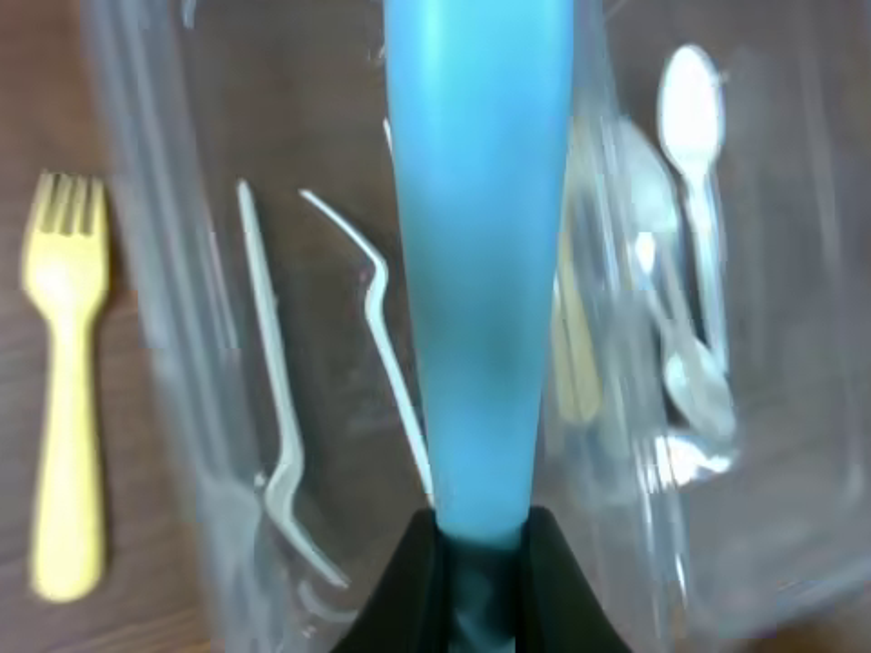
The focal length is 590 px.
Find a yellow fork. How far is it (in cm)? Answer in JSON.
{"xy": [64, 251], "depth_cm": 22.4}
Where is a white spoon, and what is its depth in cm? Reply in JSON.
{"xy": [690, 118], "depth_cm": 30.4}
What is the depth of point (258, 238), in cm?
25.2
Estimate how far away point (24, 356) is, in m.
0.224
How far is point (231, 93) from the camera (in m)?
0.248
